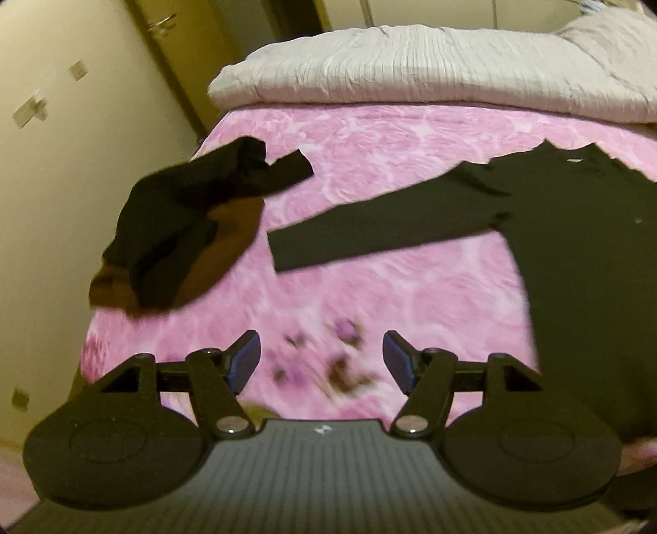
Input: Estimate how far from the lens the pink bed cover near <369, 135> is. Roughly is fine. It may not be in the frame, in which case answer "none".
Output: 70 cm
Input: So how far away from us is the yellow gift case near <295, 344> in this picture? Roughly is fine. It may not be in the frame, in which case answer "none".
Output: none
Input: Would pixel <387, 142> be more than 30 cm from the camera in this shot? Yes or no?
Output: yes
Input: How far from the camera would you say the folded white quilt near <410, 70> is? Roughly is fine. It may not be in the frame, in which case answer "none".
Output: 68 cm
